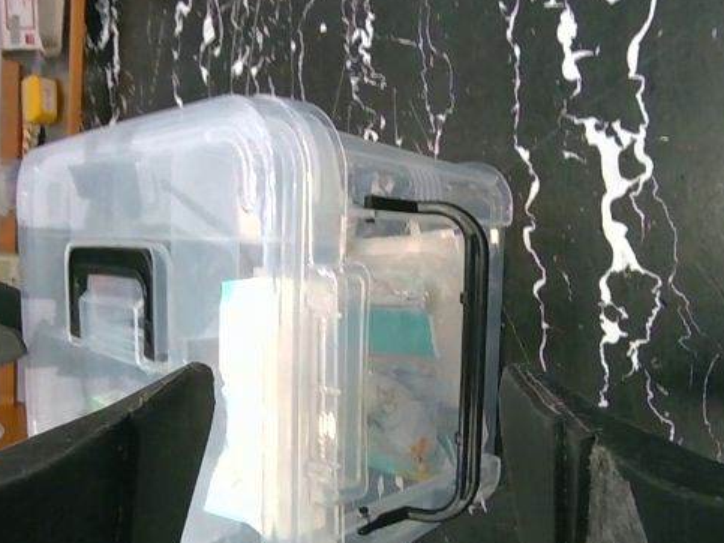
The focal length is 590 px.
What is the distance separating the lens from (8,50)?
60.7 centimetres

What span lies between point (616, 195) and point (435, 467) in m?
0.14

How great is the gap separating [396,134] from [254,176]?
5.89 inches

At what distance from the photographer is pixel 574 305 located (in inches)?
9.45

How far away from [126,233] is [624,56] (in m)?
0.20

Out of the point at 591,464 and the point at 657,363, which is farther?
the point at 657,363

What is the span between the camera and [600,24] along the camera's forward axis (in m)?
0.23

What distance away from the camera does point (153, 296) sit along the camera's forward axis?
210 millimetres

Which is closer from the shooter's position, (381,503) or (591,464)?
(591,464)

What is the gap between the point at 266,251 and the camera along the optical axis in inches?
6.66

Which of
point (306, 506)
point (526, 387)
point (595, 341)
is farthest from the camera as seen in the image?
point (595, 341)

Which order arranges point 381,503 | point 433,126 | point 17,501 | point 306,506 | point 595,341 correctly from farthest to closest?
point 433,126 > point 595,341 > point 381,503 > point 306,506 > point 17,501

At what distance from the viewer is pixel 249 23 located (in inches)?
15.47

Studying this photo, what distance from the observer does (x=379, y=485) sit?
207 millimetres

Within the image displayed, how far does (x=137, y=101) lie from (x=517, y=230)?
1.219 feet

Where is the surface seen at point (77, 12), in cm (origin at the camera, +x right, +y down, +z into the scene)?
(-24.5, -22.2, 52.8)

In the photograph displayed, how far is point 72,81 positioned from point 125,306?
1.288ft

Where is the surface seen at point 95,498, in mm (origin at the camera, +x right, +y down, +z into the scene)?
(-39, 33, 84)

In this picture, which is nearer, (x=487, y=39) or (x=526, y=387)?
(x=526, y=387)

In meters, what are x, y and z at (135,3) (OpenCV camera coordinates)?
(-0.184, -0.218, 0.499)

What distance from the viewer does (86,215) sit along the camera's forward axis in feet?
0.83

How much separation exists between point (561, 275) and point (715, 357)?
0.07 metres

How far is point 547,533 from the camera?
0.341 feet
